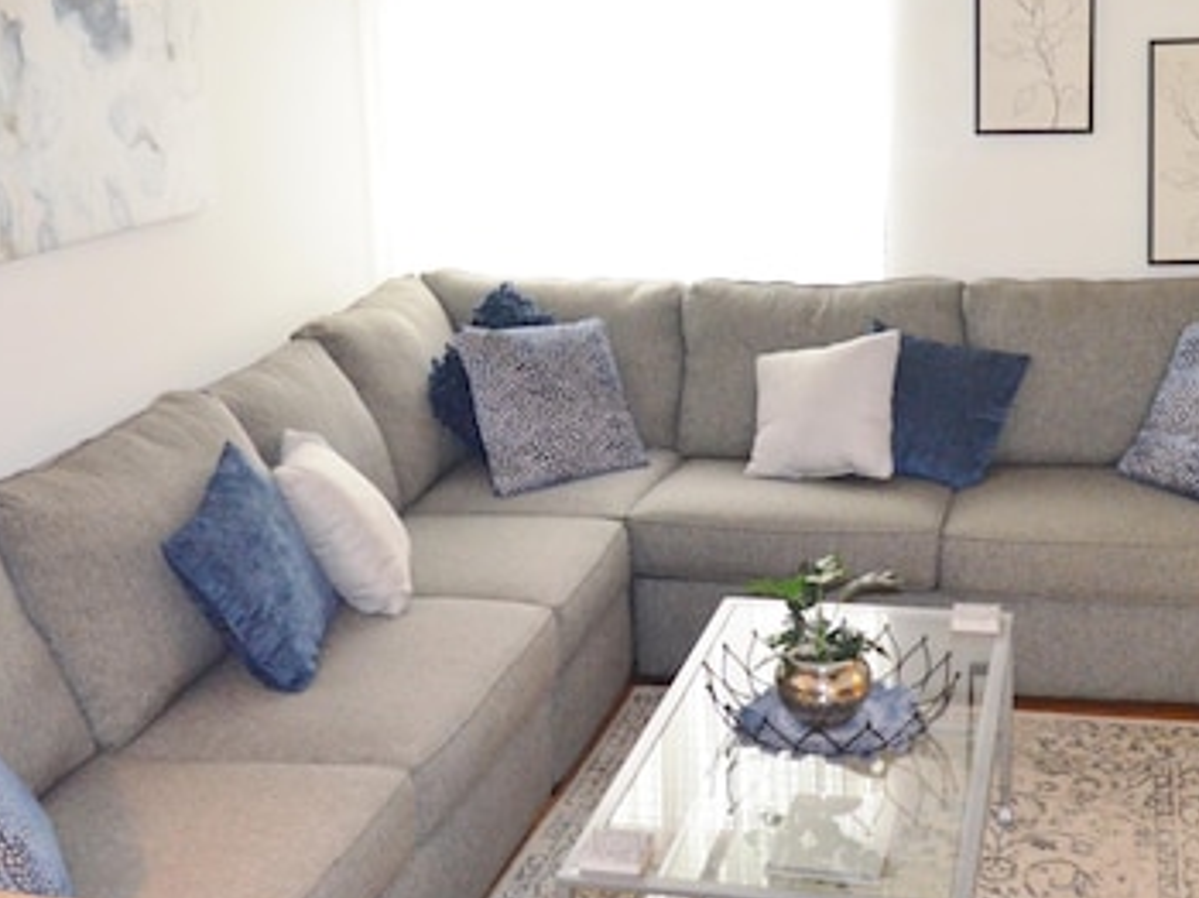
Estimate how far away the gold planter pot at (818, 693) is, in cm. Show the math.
Opposite edges: (775, 685), (872, 685)
True size ~ 17.6 cm
Size in the image = 872 - 775 = 97 px
Focal length ~ 1830 px
Distance = focal length * true size / size in the image = 1830 * 17.6 / 97 = 332.0 cm
